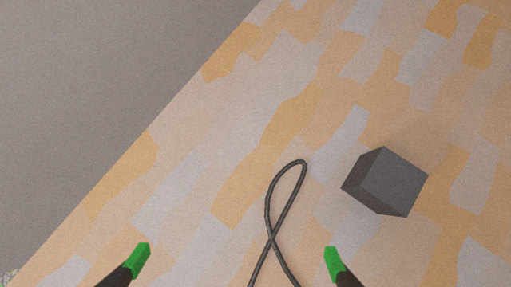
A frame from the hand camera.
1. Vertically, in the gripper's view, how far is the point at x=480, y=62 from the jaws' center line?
Up: 11.1 cm.
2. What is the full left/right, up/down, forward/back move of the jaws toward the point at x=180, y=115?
Left: 9.4 cm; up: 4.2 cm; forward: 18.9 cm.
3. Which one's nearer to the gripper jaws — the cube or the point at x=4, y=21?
The cube.
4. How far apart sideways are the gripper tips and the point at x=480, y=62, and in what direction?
Right: 34.3 cm.
